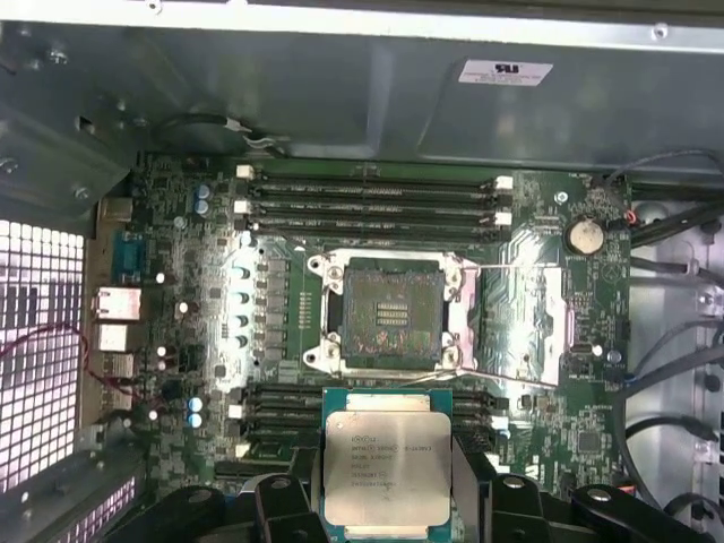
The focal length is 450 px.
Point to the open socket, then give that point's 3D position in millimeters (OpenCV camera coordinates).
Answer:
(393, 313), at (18, 22, 265)

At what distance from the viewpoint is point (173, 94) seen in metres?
0.190

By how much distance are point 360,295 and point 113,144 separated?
14.8cm

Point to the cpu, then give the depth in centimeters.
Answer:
(387, 468), 14.6 centimeters

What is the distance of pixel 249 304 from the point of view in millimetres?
267

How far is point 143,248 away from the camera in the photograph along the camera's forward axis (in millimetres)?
267

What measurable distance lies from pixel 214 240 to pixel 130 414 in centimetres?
11.3

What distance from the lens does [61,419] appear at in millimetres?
217

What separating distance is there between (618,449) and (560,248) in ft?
0.413

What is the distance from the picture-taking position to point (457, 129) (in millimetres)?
216

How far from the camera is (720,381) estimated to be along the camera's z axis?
10.93 inches

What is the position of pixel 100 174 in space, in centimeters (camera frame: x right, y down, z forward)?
(-12.1, -4.7, 20.4)

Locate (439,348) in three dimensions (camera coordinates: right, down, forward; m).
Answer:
(0.046, 0.042, 0.263)

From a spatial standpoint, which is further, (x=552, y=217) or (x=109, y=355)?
(x=552, y=217)

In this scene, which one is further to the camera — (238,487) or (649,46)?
(238,487)

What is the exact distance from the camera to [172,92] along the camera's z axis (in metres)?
0.187

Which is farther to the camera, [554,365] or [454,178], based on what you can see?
[454,178]

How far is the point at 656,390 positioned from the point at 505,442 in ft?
0.350

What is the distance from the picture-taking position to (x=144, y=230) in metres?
0.267
